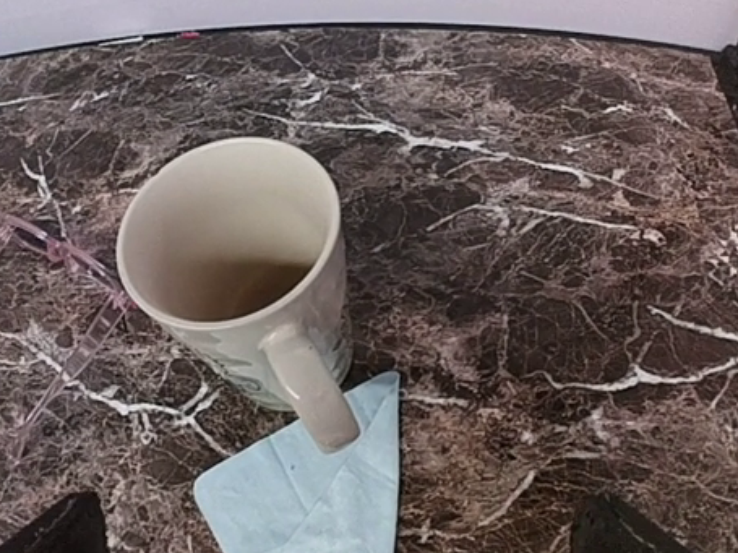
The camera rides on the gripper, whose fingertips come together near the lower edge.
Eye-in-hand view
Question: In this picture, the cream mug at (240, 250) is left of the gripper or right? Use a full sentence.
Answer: To line up with the cream mug at (240, 250), the gripper must shift left.

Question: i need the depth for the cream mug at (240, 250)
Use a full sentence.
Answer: Measured from the camera, the cream mug at (240, 250) is 0.277 m away.

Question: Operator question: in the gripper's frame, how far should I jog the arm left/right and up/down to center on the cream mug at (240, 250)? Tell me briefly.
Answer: You'd move 0.049 m left and 0.032 m down.

